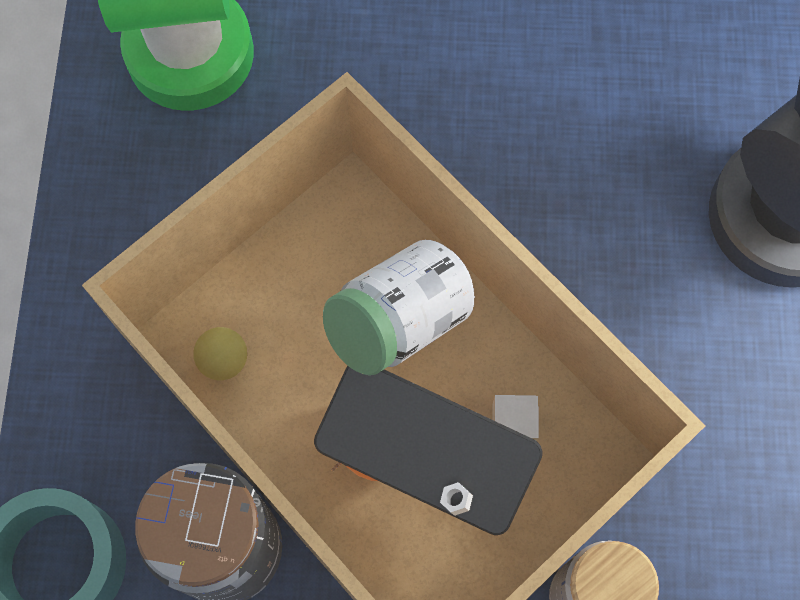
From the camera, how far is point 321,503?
0.936 meters

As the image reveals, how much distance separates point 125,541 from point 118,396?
0.117 metres

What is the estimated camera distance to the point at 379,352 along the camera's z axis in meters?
0.822

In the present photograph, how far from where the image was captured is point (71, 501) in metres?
0.893

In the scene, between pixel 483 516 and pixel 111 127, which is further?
pixel 111 127

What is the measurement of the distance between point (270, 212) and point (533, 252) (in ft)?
0.736

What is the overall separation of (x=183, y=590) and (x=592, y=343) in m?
0.340

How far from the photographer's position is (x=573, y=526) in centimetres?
92.8

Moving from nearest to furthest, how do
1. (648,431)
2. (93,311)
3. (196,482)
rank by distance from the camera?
1. (196,482)
2. (648,431)
3. (93,311)

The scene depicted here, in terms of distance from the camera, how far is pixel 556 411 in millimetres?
957

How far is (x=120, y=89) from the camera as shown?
3.463 ft

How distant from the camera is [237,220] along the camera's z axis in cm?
96.3

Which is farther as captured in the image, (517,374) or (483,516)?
(517,374)

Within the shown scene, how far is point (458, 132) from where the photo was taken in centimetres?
103.9

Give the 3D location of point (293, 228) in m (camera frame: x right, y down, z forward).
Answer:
(-0.091, -0.061, 1.009)

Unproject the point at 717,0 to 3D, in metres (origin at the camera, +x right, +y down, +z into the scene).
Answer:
(0.288, -0.272, 1.079)

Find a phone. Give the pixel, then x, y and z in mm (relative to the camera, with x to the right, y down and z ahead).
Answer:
(428,447), at (21, 107, 862)

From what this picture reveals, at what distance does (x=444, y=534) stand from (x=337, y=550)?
0.277ft

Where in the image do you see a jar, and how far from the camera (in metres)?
[398, 307], 0.824 metres
